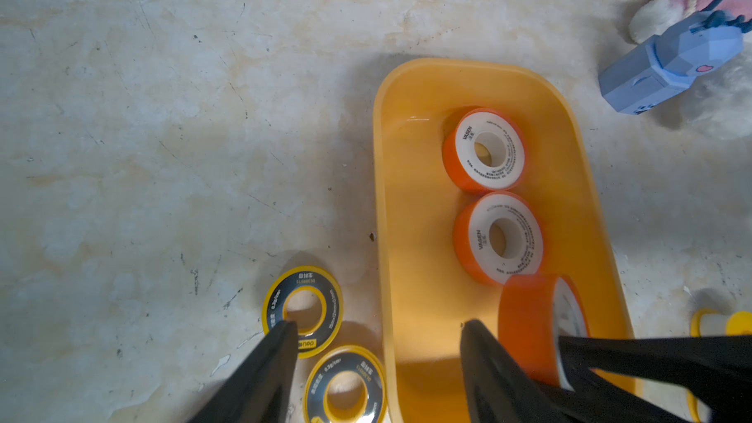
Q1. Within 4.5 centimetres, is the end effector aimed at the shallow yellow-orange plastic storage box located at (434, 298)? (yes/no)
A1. No

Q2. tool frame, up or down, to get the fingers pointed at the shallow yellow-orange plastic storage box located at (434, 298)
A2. Down

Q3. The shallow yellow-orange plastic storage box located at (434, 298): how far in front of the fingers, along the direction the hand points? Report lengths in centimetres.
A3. 9 centimetres

